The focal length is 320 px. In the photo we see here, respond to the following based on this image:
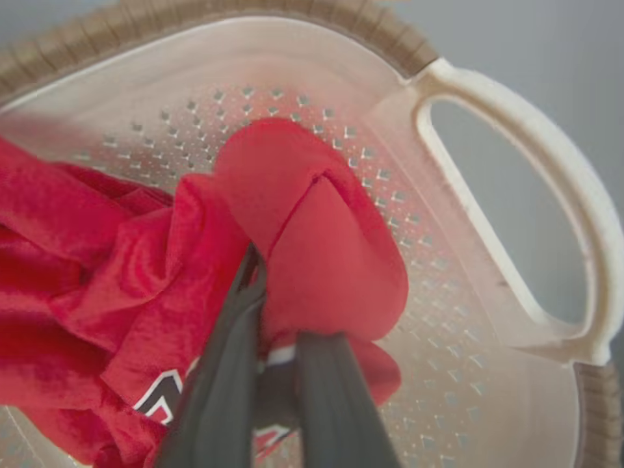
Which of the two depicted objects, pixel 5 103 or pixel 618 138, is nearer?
pixel 5 103

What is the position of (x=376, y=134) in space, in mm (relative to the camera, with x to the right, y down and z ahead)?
(29, -46, 148)

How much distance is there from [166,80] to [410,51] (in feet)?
0.30

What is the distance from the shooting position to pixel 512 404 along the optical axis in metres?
0.15

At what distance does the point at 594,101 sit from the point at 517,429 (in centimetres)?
32.0

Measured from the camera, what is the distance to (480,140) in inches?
11.26

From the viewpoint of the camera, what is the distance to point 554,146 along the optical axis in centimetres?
9.8

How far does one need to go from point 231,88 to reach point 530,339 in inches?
6.45

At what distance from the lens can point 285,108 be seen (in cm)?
15.3

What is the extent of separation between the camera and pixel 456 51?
287 mm

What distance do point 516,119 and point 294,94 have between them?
88 millimetres

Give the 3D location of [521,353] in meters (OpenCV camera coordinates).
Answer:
(0.089, 0.051, 0.143)

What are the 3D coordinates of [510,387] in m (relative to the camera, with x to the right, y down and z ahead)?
(0.089, 0.069, 0.150)

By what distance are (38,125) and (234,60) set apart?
0.254 ft

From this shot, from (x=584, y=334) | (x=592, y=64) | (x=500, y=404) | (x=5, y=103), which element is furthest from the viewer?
(x=592, y=64)

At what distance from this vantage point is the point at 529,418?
14.0 cm

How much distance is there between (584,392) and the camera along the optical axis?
12.2 centimetres

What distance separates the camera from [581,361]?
122mm

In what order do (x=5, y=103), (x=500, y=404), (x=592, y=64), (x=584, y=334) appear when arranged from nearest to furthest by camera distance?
(x=5, y=103) → (x=584, y=334) → (x=500, y=404) → (x=592, y=64)

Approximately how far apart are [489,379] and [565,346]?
0.153 ft

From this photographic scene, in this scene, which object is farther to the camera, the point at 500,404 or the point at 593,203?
the point at 500,404

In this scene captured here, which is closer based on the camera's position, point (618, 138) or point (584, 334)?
point (584, 334)

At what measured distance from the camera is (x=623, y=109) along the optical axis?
31.4cm
